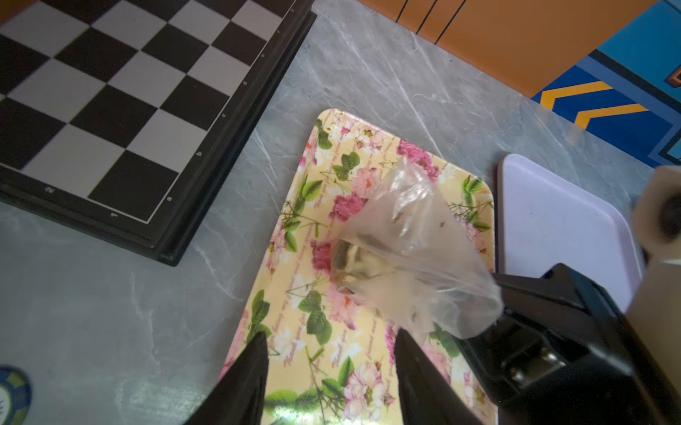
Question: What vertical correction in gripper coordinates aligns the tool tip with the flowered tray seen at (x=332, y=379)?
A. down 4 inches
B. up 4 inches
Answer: A. down 4 inches

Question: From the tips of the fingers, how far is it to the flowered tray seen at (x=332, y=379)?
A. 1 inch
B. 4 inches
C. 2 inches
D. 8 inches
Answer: B. 4 inches

